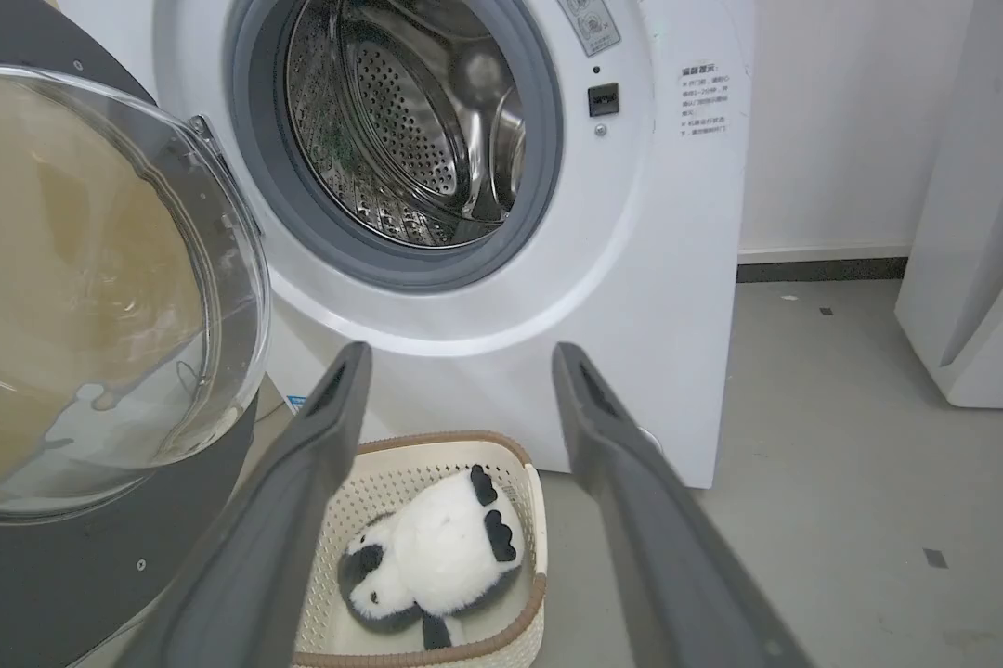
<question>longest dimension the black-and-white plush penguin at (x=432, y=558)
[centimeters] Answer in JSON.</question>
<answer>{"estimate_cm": 20.7}</answer>
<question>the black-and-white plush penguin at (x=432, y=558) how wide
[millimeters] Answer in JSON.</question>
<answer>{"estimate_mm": 126}</answer>
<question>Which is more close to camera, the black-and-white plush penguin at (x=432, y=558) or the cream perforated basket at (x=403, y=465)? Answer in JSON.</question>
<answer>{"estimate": "black-and-white plush penguin"}</answer>
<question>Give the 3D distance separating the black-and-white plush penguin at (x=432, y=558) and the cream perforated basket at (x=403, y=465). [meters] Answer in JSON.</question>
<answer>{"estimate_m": 0.131}</answer>
